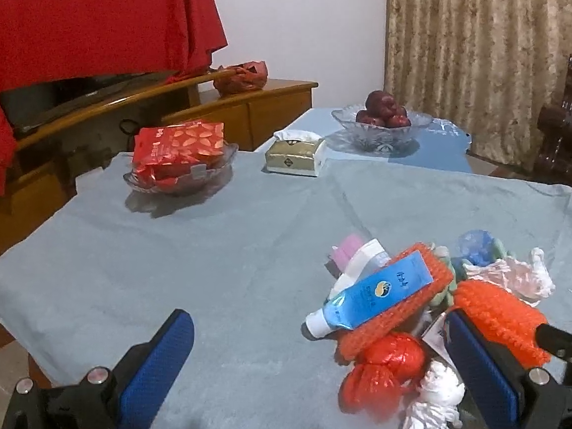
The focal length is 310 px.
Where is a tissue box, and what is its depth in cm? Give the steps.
Location: (290, 157)
Endpoints: (295, 140), (295, 174)
Span in the image = 174 - 140 = 34 px
Real span: about 7.0 cm
Depth = focal length * real span / span in the image = 310 * 7.0 / 34 = 63.8 cm
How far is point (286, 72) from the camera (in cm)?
171.3
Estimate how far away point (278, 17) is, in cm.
149.3
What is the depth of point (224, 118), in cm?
118.3
